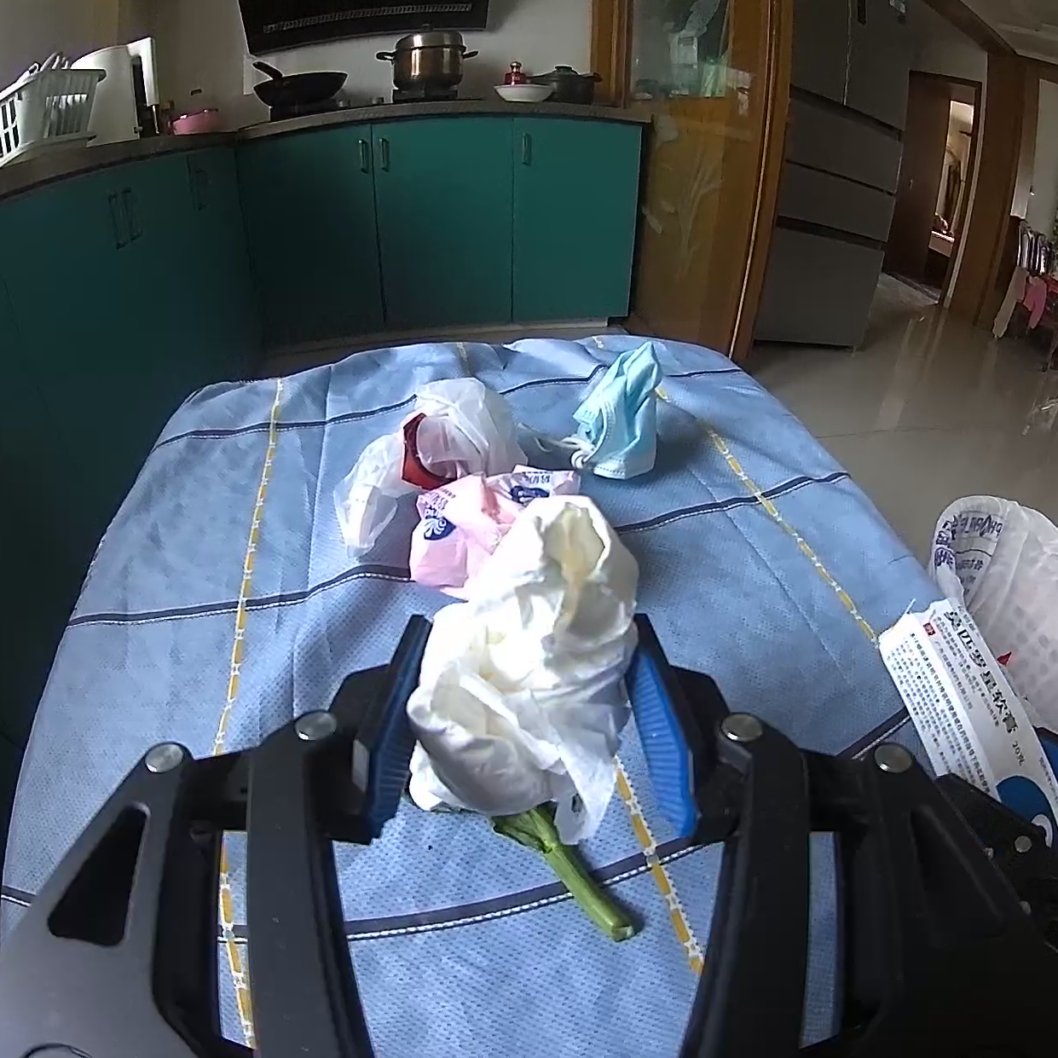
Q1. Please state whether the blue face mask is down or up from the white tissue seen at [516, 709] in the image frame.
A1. up

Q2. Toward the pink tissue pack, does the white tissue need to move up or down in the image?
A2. up

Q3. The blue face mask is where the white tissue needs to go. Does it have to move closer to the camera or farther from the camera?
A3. farther

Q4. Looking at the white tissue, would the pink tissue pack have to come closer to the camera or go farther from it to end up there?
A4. closer

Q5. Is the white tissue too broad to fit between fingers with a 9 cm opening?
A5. No.

